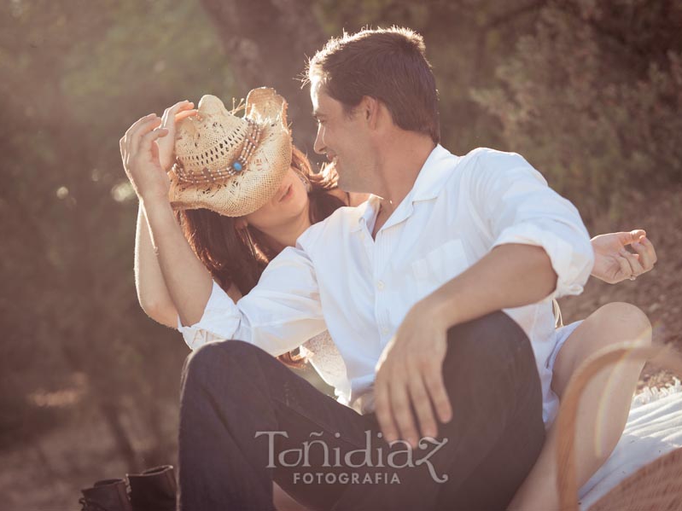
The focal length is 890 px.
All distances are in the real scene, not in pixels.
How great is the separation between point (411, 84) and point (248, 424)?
4.01ft

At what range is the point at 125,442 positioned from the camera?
442 inches

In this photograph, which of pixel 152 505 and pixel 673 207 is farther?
pixel 673 207

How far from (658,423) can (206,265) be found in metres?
1.75

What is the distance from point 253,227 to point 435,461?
5.25 feet

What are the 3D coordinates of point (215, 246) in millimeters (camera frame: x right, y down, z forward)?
(-487, -36, 3475)

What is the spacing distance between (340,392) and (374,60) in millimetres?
1181

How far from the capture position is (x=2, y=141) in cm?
1029

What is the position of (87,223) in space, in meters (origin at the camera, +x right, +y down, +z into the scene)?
(-2.95, -0.38, 10.45)

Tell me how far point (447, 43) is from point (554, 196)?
5.73 metres

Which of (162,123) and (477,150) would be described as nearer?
(477,150)

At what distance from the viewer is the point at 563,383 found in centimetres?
259

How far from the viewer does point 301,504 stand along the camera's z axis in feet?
8.97

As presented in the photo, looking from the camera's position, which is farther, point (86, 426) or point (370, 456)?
point (86, 426)

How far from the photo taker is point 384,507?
227 cm

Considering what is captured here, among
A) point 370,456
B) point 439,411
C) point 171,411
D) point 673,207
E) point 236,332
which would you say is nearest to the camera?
point 439,411

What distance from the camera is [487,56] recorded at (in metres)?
7.63

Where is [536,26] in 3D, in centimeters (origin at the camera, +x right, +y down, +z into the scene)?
(157, -184, 715)

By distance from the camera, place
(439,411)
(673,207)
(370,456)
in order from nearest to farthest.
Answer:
(439,411)
(370,456)
(673,207)

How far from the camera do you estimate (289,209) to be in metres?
3.39

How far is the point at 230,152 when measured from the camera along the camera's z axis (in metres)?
3.27

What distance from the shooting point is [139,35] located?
31.4 ft

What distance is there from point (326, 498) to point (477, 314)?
89 centimetres
